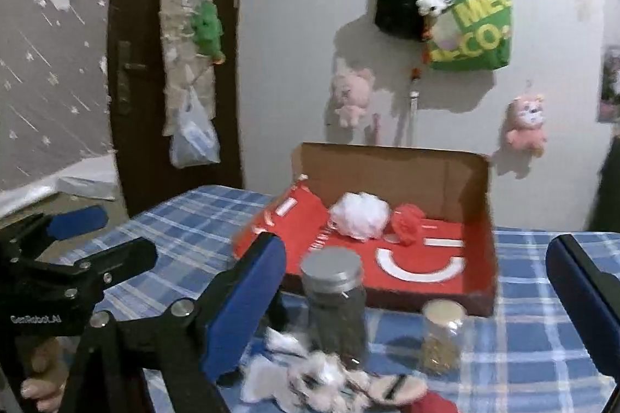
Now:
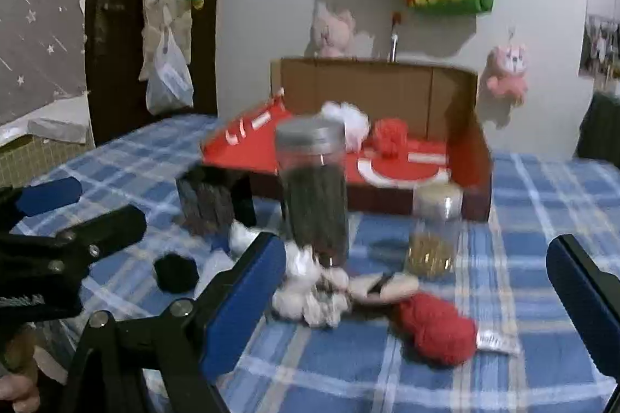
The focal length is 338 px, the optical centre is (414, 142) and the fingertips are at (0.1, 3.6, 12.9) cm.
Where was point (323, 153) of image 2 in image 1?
[344, 291]
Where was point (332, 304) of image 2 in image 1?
[355, 403]
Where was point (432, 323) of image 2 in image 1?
out of view
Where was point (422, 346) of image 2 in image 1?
out of view
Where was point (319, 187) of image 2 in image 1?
[342, 314]
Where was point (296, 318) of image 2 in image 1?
[326, 411]
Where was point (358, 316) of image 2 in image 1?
[376, 409]
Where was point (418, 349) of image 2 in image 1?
out of view
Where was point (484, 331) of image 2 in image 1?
out of view
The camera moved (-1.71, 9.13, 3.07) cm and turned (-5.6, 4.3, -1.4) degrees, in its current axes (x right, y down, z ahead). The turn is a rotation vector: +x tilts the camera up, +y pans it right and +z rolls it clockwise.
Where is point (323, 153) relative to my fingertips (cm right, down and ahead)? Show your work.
Same point in image 1: (344, 291)
Lens distortion: too large to triangulate
Depth by eye ≈ 24.0 cm
Right of the camera = (x - centre x) × depth / focal length = (323 - 414) × 24.0 / 338 = -6.5 cm
Down from the camera = (y - centre y) × depth / focal length = (153 - 142) × 24.0 / 338 = 0.8 cm
Offset = (right, down, depth) - fingertips = (-6.5, 0.8, 24.0) - (0.1, 3.6, 12.9) = (-6.6, -2.8, 11.1) cm
Would the fingertips close on that exact spot? no
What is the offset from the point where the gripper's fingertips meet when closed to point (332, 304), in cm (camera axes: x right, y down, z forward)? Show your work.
Same point in image 1: (355, 403)
Lens distortion: too large to triangulate
Depth by eye ≈ 21.3 cm
Right of the camera ≈ -5.7 cm
Down from the camera ≈ 11.3 cm
Offset = (right, down, depth) - fingertips = (-5.7, 11.3, 21.3) - (0.1, 3.6, 12.9) = (-5.8, 7.7, 8.4) cm
Would the fingertips close on that exact spot? no
